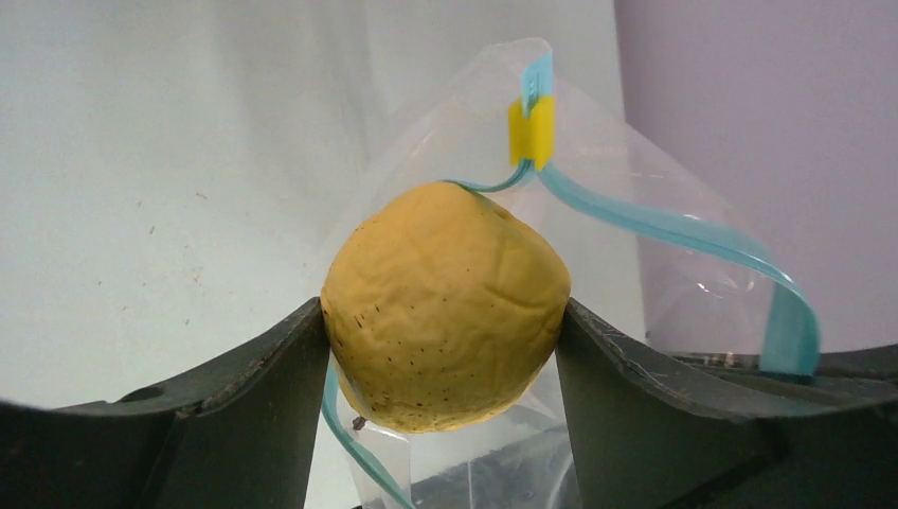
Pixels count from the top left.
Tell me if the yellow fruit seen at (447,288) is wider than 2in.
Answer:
Yes
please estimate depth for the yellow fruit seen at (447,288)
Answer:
11cm
